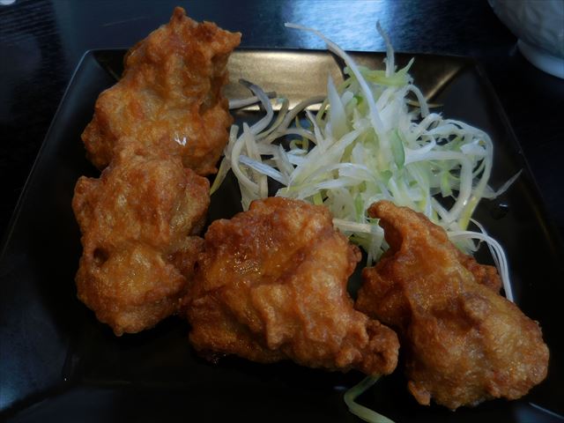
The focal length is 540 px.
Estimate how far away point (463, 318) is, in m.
0.168
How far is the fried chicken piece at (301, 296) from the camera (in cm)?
19.4
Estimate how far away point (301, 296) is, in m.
0.175
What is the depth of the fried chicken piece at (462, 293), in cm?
18.8
